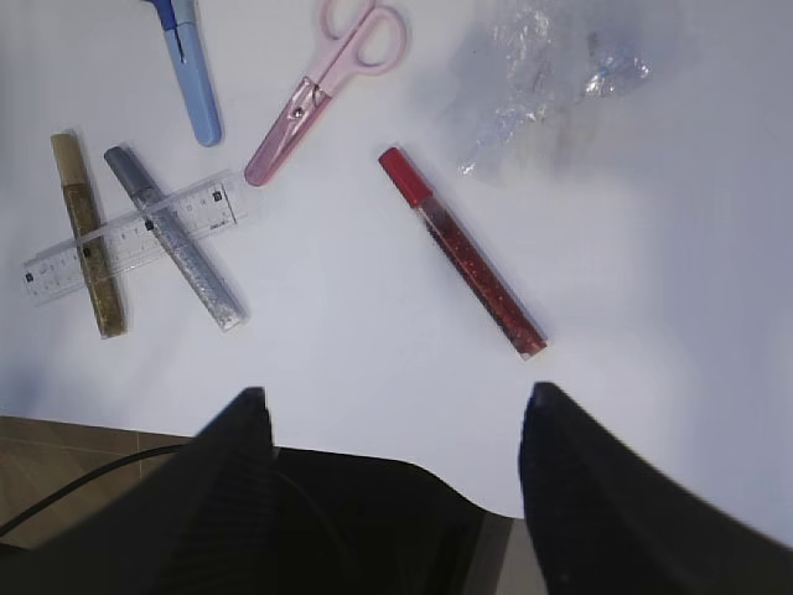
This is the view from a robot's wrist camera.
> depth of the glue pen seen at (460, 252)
around 31.5 cm
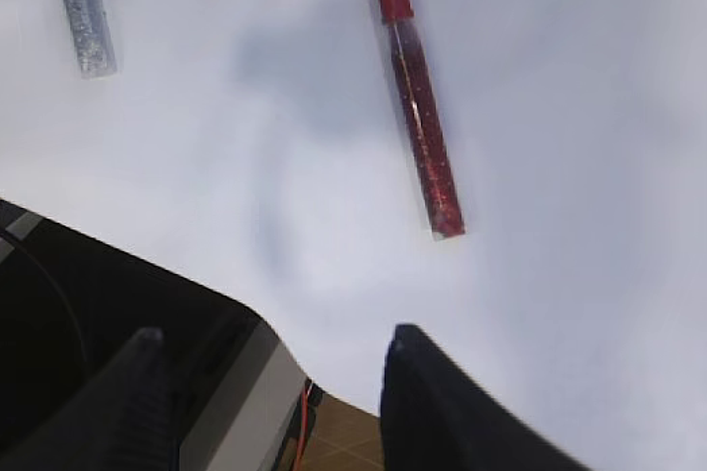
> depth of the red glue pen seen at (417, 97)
around 28.6 cm
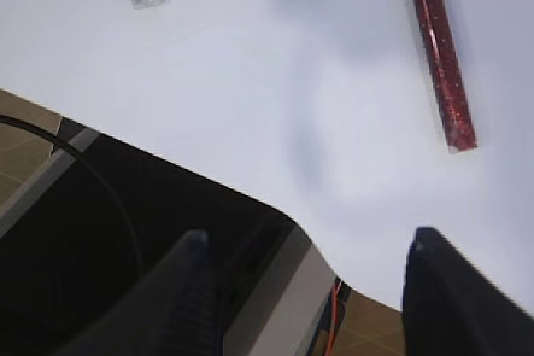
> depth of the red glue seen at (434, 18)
around 28.6 cm
